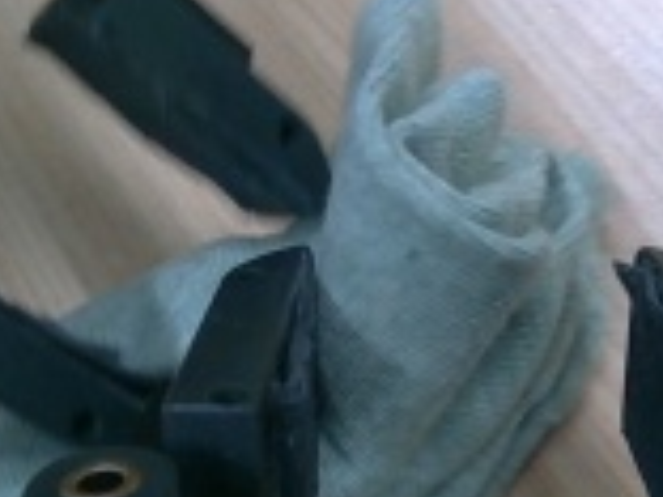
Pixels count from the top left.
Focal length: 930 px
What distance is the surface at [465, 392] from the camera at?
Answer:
approximately 0.097 m
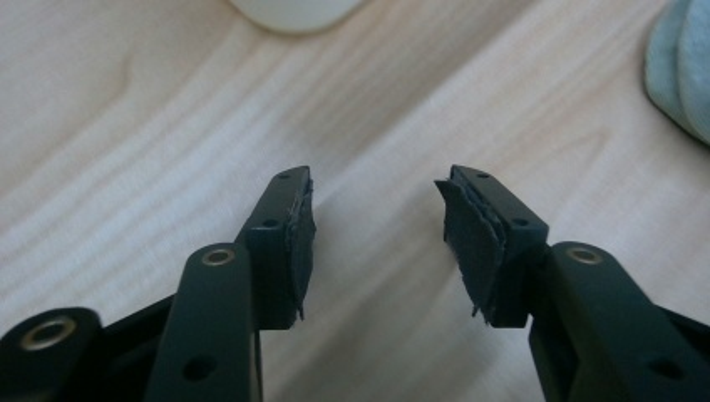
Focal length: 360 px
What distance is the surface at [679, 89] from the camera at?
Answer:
approximately 0.119 m
